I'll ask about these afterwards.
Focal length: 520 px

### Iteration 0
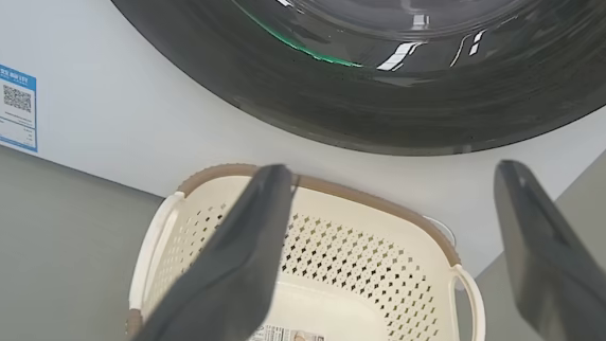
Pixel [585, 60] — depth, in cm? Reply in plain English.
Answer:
36.2 cm.

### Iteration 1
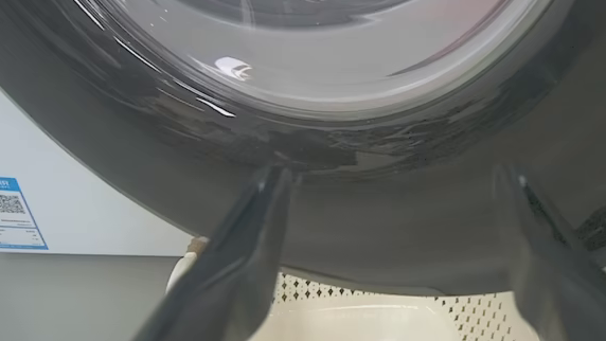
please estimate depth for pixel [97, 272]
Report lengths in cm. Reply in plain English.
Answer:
That's 62.6 cm.
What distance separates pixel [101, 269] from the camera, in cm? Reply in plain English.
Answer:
It's about 63.0 cm away.
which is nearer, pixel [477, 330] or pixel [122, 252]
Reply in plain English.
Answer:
Pixel [477, 330] sits closer.

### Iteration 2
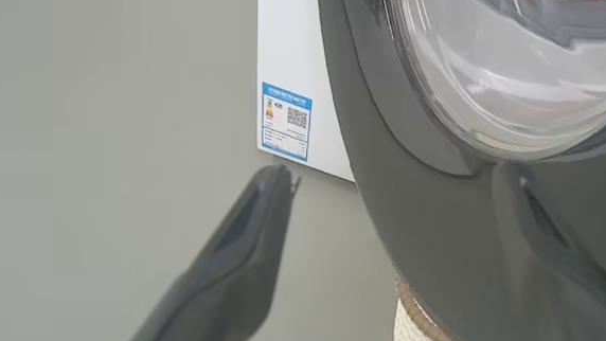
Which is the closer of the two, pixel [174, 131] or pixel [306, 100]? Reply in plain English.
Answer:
Closer: pixel [306, 100]
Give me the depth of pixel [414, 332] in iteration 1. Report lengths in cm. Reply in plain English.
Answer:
Somewhere near 57.2 cm.
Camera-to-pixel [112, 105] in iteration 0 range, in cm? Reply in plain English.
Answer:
Roughly 55.3 cm from the viewpoint.

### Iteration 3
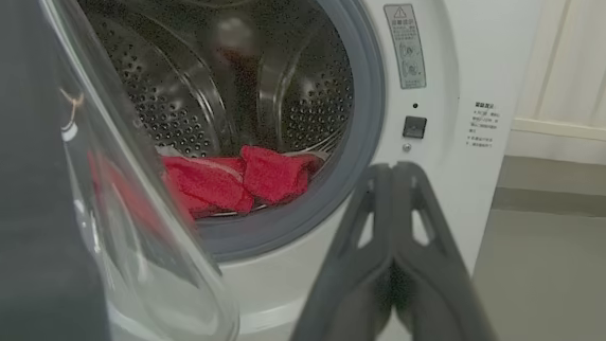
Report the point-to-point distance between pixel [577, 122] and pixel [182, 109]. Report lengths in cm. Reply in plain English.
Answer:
roughly 121.6 cm
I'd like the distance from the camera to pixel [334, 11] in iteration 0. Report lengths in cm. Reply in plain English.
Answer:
43.7 cm, roughly.

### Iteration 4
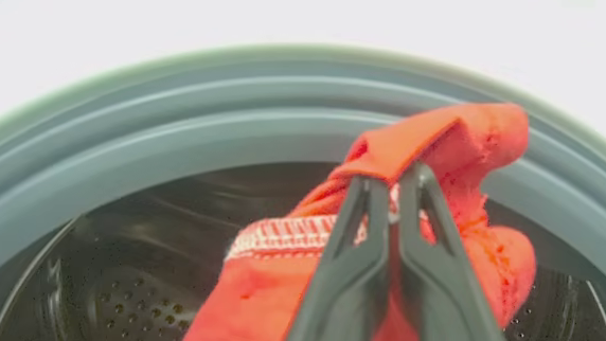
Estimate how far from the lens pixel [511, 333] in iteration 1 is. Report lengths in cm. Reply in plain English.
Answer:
Somewhere near 46.2 cm.
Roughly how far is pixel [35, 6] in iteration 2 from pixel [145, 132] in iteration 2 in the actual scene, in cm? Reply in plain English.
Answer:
roughly 43.3 cm
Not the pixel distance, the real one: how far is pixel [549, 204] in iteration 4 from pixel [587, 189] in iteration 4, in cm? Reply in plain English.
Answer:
It's about 1.2 cm.
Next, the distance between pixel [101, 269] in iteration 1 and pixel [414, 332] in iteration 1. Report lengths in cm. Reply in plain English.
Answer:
Close to 35.8 cm.
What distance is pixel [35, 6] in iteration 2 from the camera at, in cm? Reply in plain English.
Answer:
I'd say 103.7 cm.
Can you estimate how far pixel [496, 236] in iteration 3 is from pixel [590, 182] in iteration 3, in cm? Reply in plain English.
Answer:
Best guess: 44.1 cm.
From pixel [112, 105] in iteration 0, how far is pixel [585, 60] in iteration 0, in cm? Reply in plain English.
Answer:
Straight line: 44.7 cm.
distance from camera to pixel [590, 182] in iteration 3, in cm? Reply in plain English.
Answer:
Estimated at 147.2 cm.
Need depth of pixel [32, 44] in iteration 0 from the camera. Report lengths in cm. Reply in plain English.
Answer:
Estimated at 51.8 cm.
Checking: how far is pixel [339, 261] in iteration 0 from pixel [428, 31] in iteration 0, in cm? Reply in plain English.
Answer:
~30.6 cm
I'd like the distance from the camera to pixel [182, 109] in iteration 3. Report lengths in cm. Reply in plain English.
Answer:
The camera is 87.6 cm from pixel [182, 109] in iteration 3.
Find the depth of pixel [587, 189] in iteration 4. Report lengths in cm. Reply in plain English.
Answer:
Its depth is about 14.6 cm.
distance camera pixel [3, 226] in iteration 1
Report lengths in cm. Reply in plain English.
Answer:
I'd say 58.0 cm.
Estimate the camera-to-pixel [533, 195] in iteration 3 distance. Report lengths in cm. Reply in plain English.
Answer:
It's roughly 141.1 cm from the lens.
